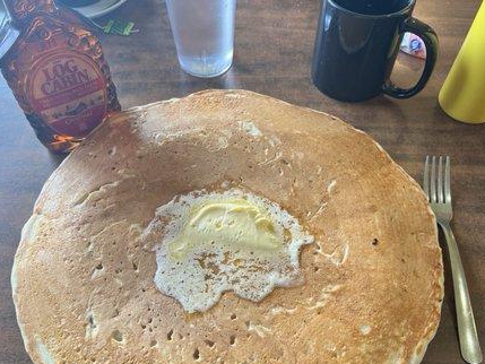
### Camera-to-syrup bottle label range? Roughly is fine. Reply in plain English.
I'd estimate 49 cm.

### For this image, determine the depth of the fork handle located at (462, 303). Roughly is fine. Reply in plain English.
Maybe 45 cm.

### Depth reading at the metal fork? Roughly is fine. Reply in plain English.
Maybe 46 cm.

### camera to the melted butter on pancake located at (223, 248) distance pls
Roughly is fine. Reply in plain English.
It's 45 cm away.

